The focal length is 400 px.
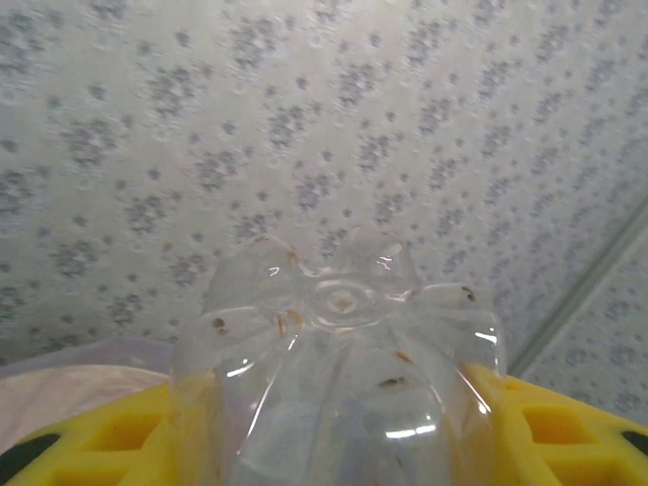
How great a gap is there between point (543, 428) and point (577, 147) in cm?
66.5

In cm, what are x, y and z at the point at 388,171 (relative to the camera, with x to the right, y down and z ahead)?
(7.4, -9.0, 50.0)

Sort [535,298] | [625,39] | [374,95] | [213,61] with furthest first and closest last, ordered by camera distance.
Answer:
[535,298] > [625,39] > [374,95] > [213,61]

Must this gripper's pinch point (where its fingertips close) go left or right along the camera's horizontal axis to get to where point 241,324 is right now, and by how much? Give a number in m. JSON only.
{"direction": "left", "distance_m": 0.018}

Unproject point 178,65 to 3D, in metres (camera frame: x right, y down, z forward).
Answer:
(-0.134, -0.159, 0.351)

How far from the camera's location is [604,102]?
577mm

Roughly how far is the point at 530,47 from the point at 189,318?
540mm

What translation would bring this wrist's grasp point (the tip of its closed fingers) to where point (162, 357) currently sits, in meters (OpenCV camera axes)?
(-0.152, 0.068, 0.265)

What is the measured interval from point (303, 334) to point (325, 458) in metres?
0.023

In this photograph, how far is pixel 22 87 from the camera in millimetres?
318

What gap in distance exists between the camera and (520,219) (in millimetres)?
652

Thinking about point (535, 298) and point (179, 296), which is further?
point (535, 298)

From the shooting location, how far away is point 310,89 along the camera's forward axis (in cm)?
40.7

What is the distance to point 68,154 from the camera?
1.168ft

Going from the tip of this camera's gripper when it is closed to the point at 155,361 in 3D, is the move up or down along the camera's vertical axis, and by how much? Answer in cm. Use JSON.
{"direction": "down", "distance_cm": 7.0}

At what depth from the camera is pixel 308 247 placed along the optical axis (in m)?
0.518

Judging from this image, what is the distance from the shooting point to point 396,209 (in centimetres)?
53.8

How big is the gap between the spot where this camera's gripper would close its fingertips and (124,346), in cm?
29.8

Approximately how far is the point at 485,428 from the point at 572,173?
0.698 metres

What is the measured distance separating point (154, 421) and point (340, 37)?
0.399 metres

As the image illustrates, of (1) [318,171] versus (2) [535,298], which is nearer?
(1) [318,171]

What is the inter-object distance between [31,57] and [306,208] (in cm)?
28.9

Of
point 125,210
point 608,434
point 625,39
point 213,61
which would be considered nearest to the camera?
point 608,434

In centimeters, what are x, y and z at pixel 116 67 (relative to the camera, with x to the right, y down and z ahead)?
(-18.0, -15.0, 33.4)

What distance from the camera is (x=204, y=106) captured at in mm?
378

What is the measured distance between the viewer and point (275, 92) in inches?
15.58

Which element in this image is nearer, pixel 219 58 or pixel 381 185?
pixel 219 58
